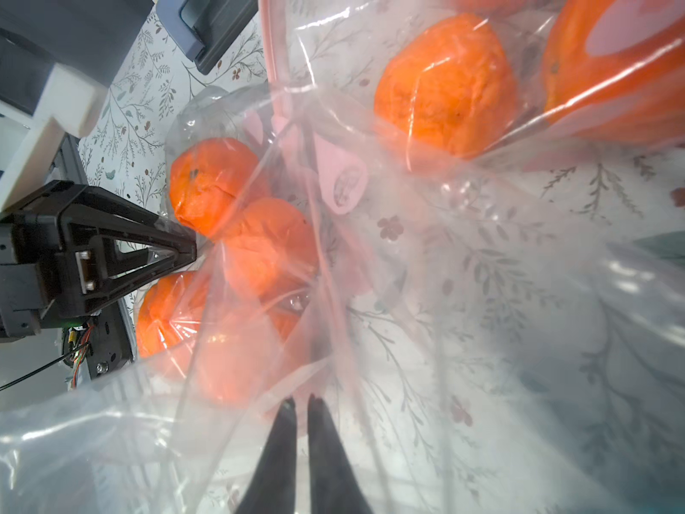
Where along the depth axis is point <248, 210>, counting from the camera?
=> 185 millimeters
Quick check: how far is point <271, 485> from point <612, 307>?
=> 168 millimeters
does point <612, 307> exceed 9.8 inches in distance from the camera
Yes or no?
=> no
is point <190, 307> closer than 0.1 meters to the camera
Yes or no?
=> no
